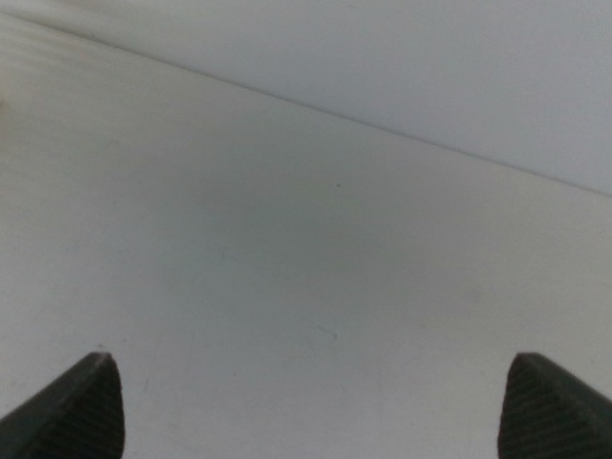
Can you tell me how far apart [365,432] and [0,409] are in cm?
24.1

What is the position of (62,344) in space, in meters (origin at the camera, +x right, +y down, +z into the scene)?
(-0.173, 0.082, 0.440)

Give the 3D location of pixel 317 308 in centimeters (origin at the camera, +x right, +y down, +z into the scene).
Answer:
(0.8, 5.9, 46.6)

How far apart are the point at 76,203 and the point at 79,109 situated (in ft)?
0.401

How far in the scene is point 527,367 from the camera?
0.111 metres

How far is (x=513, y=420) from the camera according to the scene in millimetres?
114

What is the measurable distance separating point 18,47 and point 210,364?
17.28 inches

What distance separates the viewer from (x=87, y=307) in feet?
1.508

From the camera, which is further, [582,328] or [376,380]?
[582,328]

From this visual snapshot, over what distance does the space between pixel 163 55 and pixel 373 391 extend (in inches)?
16.87

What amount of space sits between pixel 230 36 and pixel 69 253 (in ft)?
0.853

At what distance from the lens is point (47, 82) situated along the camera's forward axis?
622mm

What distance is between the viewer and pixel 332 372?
1.424 feet

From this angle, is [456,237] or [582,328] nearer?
[582,328]

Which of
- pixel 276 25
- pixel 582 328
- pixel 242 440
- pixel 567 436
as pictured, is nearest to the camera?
pixel 567 436

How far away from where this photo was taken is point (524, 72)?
49.4 cm

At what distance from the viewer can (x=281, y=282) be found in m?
0.479

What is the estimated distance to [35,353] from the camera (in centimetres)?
43.5

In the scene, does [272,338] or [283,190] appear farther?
[283,190]

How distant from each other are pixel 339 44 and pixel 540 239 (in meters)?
0.236

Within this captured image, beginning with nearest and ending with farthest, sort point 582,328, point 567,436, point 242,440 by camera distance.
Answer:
1. point 567,436
2. point 242,440
3. point 582,328

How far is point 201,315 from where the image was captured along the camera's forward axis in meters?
0.458

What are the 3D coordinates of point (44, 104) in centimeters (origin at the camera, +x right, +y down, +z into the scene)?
(-25.4, -12.1, 60.0)
